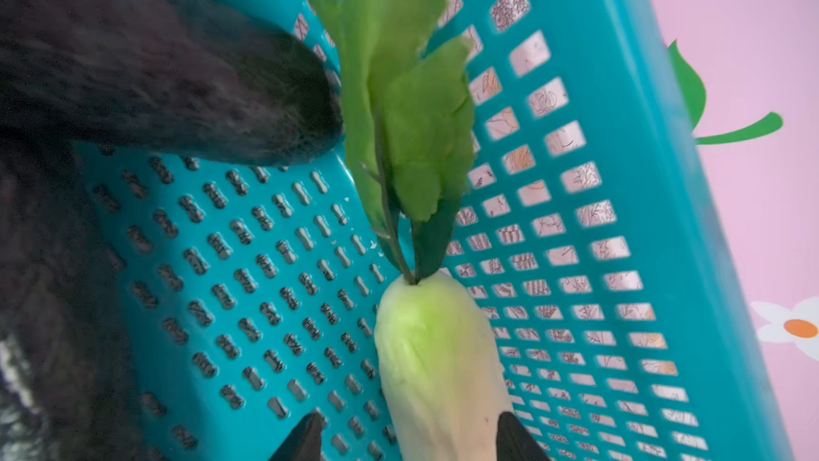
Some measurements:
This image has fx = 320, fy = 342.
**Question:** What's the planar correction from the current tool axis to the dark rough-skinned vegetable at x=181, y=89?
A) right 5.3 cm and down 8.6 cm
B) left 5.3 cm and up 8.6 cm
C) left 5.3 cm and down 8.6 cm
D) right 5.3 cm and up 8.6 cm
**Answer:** B) left 5.3 cm and up 8.6 cm

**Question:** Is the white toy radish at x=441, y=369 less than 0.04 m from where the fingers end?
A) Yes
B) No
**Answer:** A) Yes

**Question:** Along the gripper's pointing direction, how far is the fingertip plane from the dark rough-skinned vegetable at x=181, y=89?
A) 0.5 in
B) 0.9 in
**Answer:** B) 0.9 in

